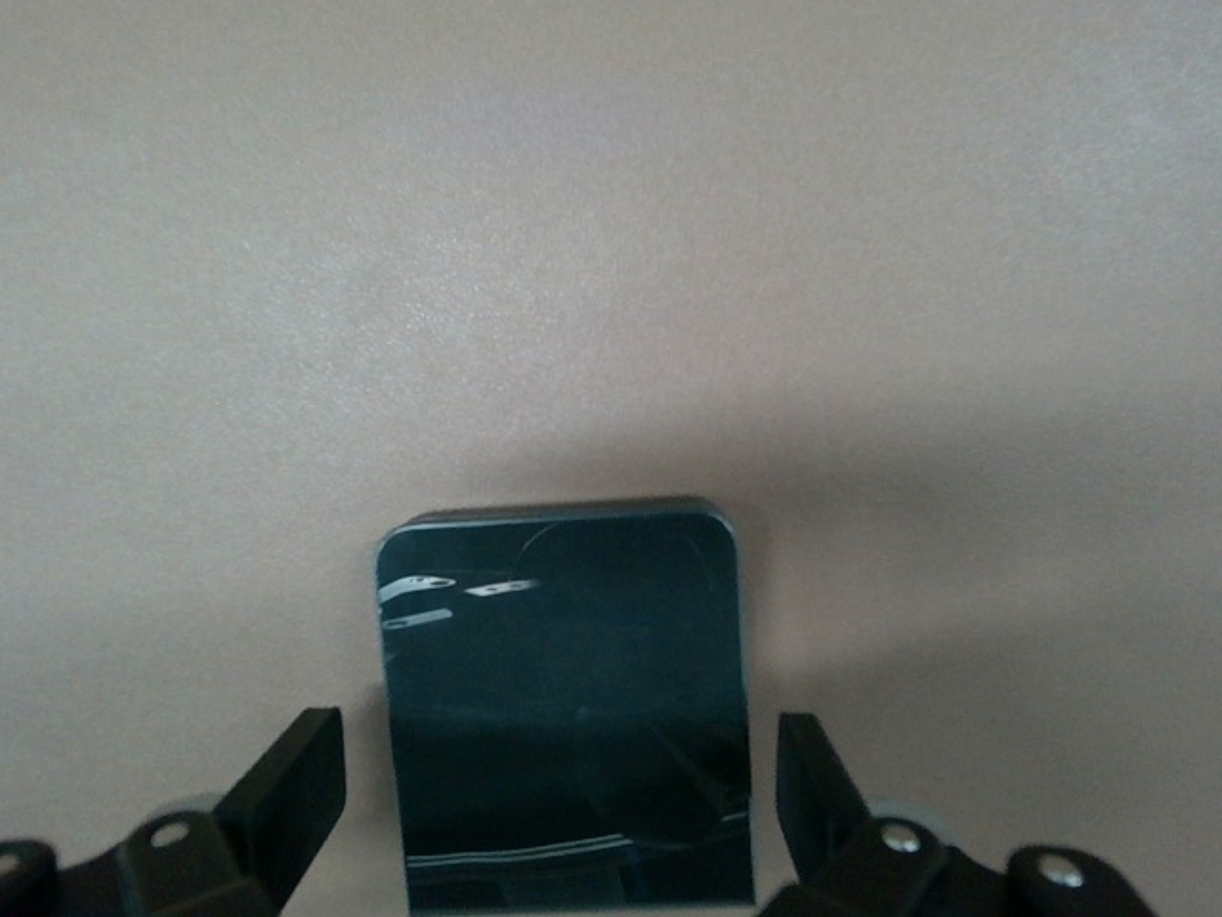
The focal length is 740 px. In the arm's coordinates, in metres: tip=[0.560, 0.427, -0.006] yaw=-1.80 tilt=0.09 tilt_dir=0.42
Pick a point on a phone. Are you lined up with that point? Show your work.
Phone: pixel (564, 698)
Spot straight below the gripper: (567, 730)
Gap right in the picture ≈ 0.001 m
Gap up in the picture ≈ 0.013 m
Picture right, in the arm's axes = (cos(yaw), sin(yaw)) = (cos(-1.80), sin(-1.80)) = (-0.227, -0.974)
Picture up, in the arm's axes = (-sin(yaw), cos(yaw)) = (0.974, -0.227)
Move = gap right × picture right + gap up × picture up = 0.001 × (-0.227, -0.974) + 0.013 × (0.974, -0.227) = (0.012, -0.004) m
New position = tip + move = (0.560, 0.427) + (0.012, -0.004) = (0.572, 0.423) m
Distance to move = √(0.012² + (-0.004)²) = 0.013 m
Lined up (within 0.02 m)? 0.013 < 0.02, so yes
